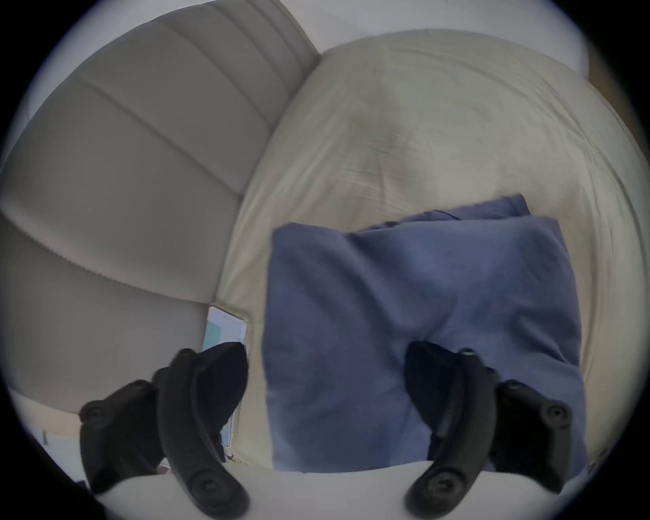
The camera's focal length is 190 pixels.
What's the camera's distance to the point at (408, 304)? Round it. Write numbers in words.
Twelve centimetres
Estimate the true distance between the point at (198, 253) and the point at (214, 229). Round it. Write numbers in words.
Four centimetres
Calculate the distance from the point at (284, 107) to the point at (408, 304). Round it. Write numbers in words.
Forty-two centimetres
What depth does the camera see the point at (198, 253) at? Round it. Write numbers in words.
Nineteen centimetres
